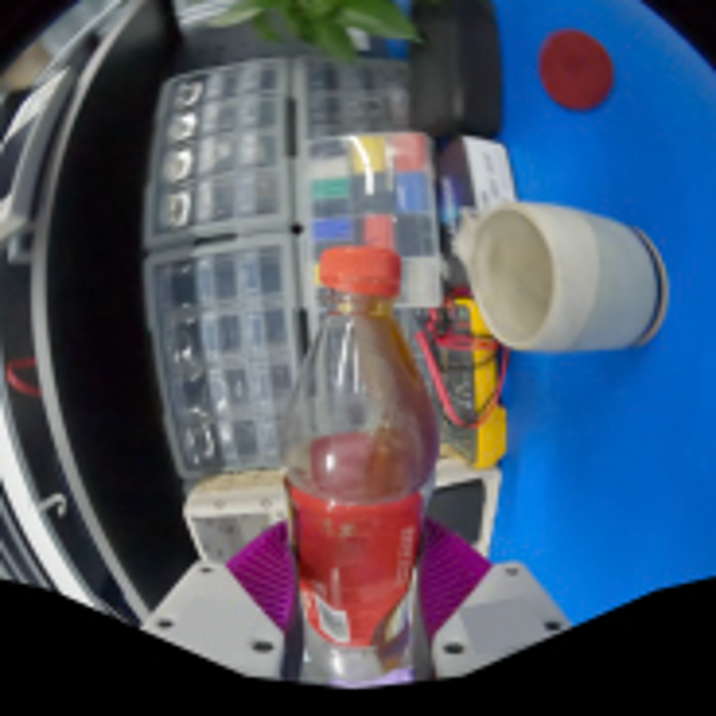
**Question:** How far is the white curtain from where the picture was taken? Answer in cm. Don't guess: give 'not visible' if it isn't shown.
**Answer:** not visible

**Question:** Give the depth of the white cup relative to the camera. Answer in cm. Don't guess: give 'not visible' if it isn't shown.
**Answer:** Roughly 11.7 centimetres

